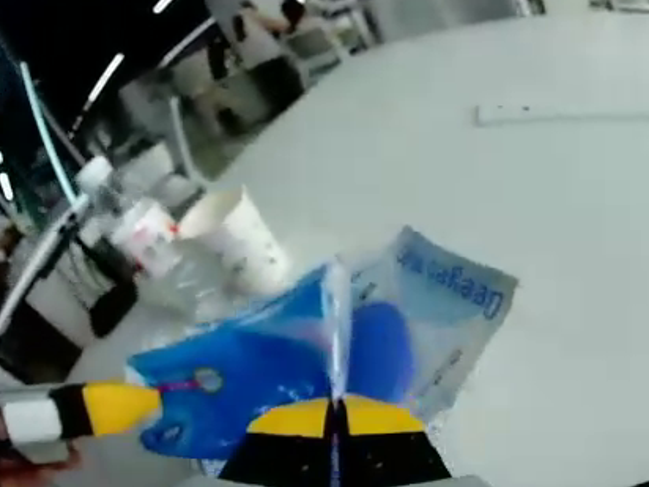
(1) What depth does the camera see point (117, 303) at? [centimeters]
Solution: 39.5 centimeters
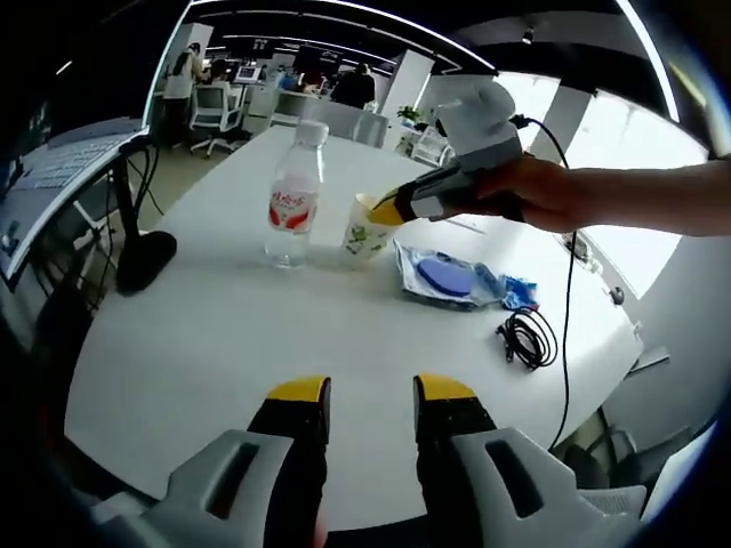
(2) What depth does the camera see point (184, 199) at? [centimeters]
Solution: 31.2 centimeters
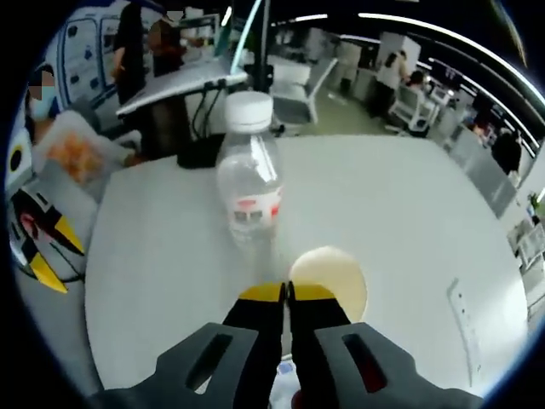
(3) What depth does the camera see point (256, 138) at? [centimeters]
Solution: 11.5 centimeters
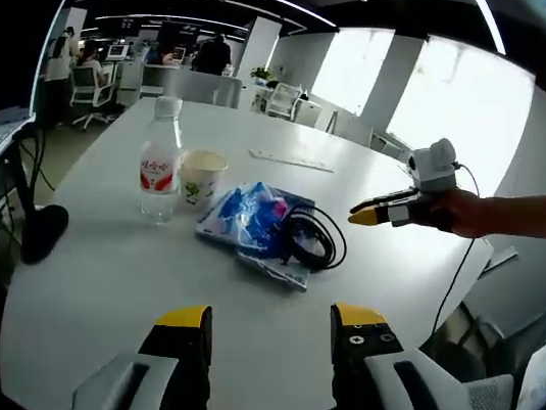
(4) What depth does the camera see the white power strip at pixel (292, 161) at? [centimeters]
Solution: 65.2 centimeters
